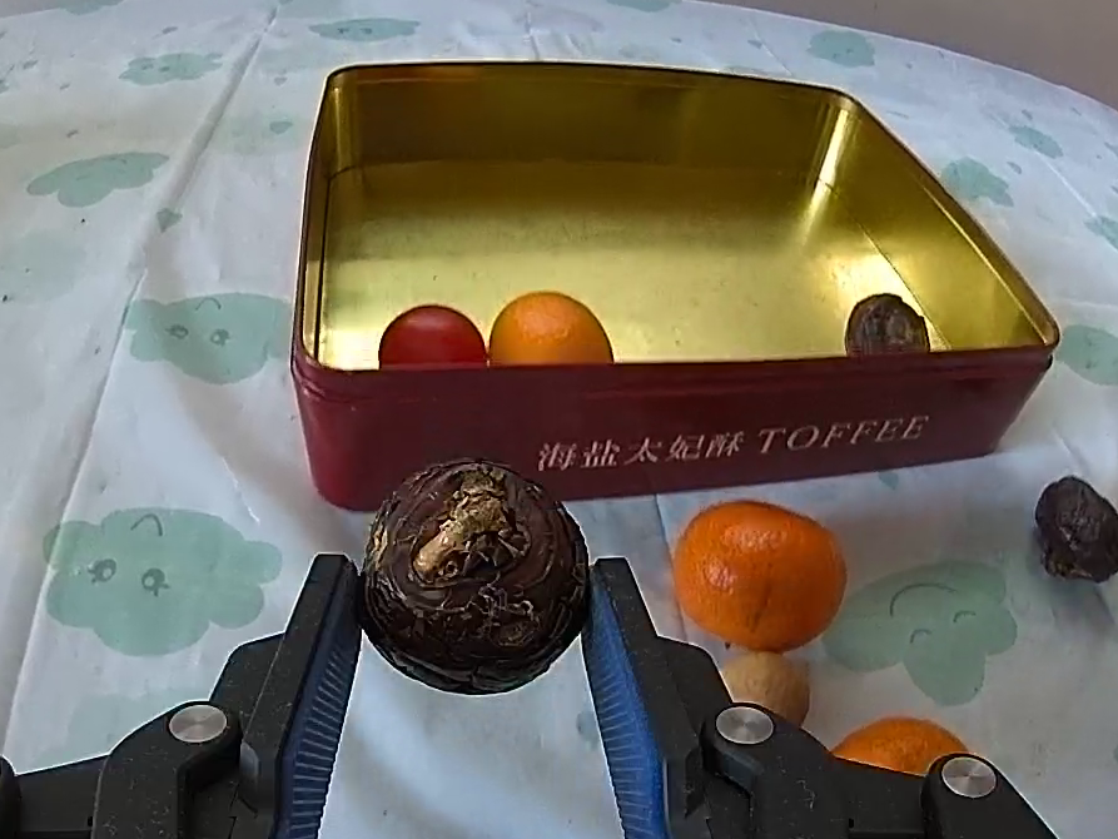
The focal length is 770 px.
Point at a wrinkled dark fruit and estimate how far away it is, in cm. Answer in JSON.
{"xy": [473, 560], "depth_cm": 10.8}
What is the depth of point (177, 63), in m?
0.413
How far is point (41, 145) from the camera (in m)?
0.343
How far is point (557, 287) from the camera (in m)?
0.273
